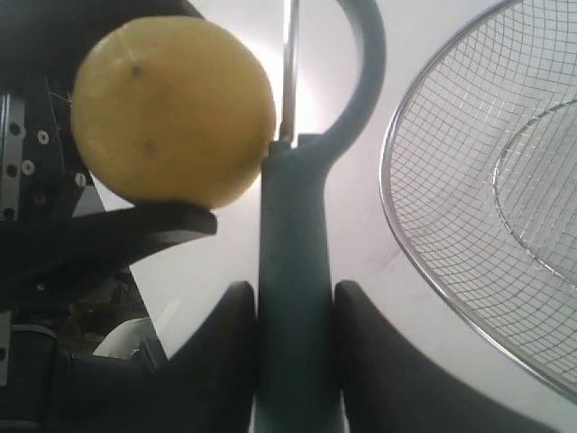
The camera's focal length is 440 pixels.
Q: What's the grasp width for the lemon? [centimetres] Just the number.
A: 5.5
Q: How far off is the lemon from whoever took this picture? [centimetres] Just the number.
A: 11.1
